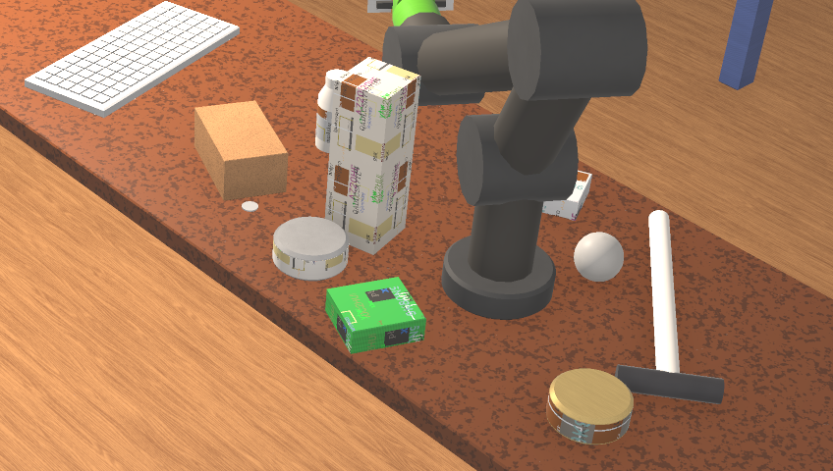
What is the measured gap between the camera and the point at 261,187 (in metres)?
1.831

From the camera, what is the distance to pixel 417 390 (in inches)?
61.68

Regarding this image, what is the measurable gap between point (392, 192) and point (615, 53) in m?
0.415

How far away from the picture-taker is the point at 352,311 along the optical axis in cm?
161.5

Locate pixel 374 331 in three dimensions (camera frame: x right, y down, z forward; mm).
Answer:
(-44, 100, 1599)

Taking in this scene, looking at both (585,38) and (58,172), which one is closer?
(585,38)

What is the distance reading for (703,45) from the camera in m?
3.753

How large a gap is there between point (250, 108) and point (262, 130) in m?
0.053

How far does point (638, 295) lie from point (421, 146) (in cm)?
38.1

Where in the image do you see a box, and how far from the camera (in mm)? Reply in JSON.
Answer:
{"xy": [371, 152], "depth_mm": 1687}

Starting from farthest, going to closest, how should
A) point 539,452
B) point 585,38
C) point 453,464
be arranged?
1. point 453,464
2. point 539,452
3. point 585,38

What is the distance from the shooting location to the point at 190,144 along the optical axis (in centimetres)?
191.9

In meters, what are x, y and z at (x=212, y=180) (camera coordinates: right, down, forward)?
(-0.247, -0.067, 1.855)

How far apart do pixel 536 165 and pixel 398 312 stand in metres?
0.215

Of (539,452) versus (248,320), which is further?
(248,320)

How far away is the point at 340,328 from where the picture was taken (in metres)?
1.622

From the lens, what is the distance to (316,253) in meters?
1.689

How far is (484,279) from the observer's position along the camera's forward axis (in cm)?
167.8
